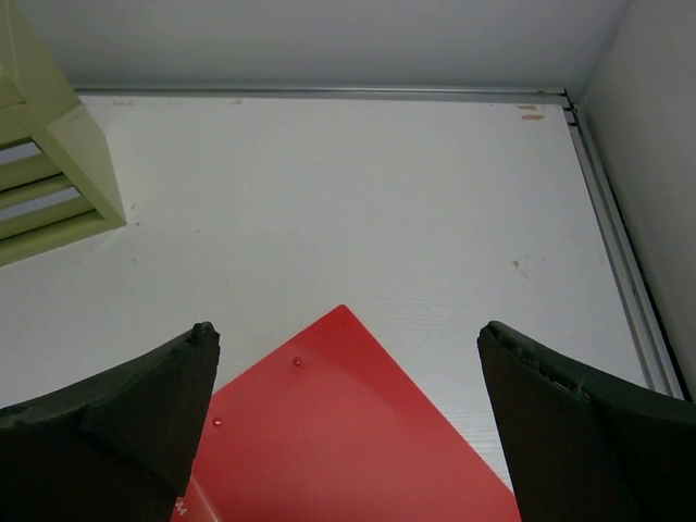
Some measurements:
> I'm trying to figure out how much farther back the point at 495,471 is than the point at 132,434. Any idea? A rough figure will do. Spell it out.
Twenty-eight centimetres
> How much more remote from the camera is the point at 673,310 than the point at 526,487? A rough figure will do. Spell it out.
Thirty-six centimetres
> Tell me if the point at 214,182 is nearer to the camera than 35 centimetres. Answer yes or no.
No
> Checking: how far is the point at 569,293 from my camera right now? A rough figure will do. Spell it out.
Forty-five centimetres
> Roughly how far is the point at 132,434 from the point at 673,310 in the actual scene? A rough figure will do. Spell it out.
Fifty-five centimetres
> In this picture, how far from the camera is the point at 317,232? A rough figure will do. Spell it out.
Forty-eight centimetres
